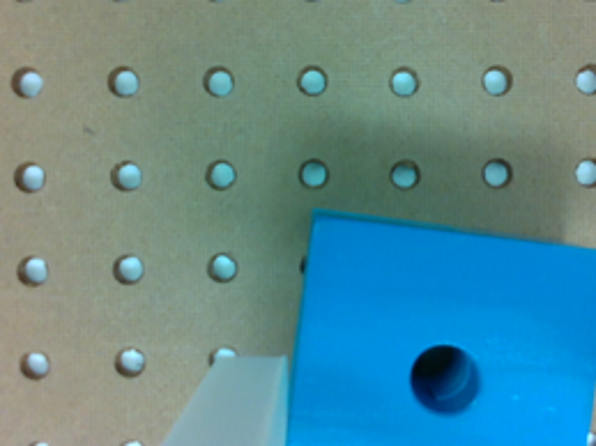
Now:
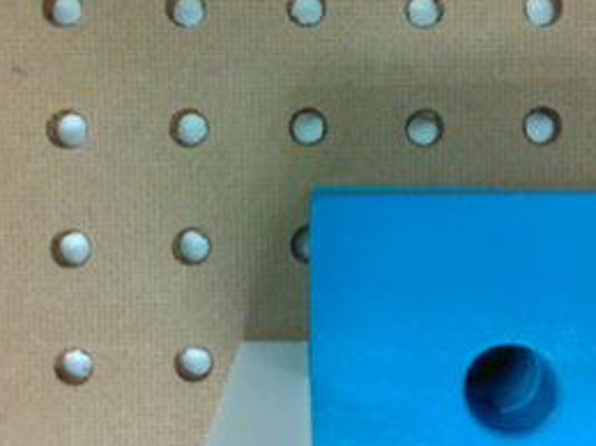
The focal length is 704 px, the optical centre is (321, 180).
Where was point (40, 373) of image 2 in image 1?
[103, 368]
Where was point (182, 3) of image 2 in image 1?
[216, 78]
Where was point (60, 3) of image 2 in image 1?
[121, 78]
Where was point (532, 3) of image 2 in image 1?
[489, 77]
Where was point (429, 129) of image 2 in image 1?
[409, 175]
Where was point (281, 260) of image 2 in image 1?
[293, 279]
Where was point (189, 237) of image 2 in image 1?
[220, 261]
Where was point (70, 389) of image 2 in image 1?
[126, 380]
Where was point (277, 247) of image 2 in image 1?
[289, 268]
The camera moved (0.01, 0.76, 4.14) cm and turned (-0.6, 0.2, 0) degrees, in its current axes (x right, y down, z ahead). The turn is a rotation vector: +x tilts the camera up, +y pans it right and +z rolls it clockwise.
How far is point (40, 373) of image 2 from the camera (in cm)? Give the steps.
Match in image 1: (103, 368)
Lens distortion: small
Corrected for the turn = (103, 368) rotated by (0.6, -0.2, 0) degrees = (101, 360)
Shift in x = 101 - 40 = 61 px
Pixels from centre = 101 - 321 = -220 px
Depth = (focal length × move right - pixels from centre × move ahead) / shift = (704 × 0.01 - (-220) × 4.14) / 61 = (7.04 - (-910.8)) / 61 = 917.84 / 61 = 15.0 cm
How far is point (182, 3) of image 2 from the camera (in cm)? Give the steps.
Match in image 1: (216, 78)
Lens distortion: small
Corrected for the turn = (216, 78) rotated by (0.6, -0.2, 0) degrees = (213, 70)
Shift in y = 70 - 3 = 67 px
Pixels from centre = 70 - 180 = -110 px
Depth = (focal length × move down - pixels from centre × move ahead) / shift = (704 × 0.76 - (-110) × 4.14) / 67 = (535.04 - (-455.4)) / 67 = 990.44 / 67 = 14.8 cm
